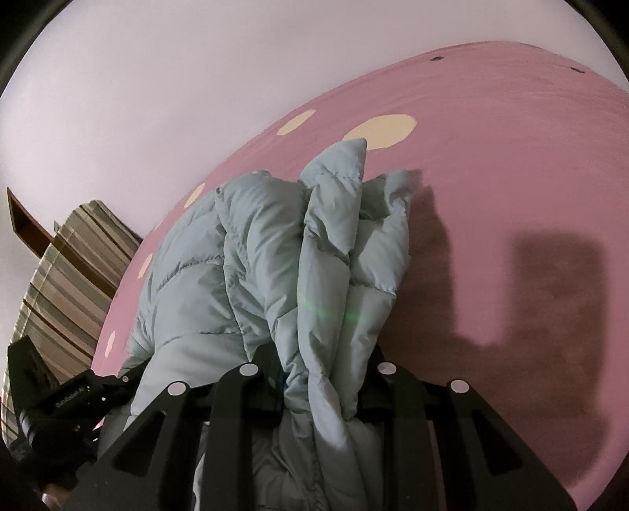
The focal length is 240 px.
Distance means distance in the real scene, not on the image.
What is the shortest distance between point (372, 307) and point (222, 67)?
0.774 metres

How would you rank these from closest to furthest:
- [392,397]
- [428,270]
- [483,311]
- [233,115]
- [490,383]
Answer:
[392,397]
[490,383]
[483,311]
[428,270]
[233,115]

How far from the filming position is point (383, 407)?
0.066 m

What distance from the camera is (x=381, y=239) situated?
116 mm

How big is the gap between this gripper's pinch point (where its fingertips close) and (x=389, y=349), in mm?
43

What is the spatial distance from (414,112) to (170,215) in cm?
78.0

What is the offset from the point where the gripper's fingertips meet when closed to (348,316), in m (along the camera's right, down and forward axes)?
(0.011, -0.015, -0.033)

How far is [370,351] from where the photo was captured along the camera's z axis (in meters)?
0.088

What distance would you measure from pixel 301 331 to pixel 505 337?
0.109 metres

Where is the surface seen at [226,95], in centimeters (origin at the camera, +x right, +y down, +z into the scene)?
(-27.9, -51.2, 57.0)

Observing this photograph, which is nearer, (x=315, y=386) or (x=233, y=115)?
(x=315, y=386)

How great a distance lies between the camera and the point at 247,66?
503 mm

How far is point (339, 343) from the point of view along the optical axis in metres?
0.091

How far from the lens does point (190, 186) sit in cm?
81.3

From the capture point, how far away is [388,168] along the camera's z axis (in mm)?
237

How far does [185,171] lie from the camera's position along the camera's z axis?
0.764 meters

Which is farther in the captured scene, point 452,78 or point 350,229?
point 452,78

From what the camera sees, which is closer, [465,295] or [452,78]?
[465,295]

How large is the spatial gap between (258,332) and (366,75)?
26.53 inches

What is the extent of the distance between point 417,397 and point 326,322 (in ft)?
0.141

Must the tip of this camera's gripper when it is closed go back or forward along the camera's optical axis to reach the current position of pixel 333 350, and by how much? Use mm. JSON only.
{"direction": "back", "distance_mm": 41}

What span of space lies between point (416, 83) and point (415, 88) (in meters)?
0.029

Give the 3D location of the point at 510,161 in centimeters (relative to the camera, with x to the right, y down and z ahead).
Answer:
(17.5, -9.4, 15.5)

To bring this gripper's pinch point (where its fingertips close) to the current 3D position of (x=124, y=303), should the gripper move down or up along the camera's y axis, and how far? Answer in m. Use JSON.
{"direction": "down", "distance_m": 0.086}

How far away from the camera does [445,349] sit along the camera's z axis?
115 mm

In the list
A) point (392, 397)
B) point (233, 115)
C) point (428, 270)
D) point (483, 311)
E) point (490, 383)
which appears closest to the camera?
point (392, 397)

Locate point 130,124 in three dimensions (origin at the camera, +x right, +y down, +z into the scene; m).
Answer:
(-0.678, -0.505, 0.571)
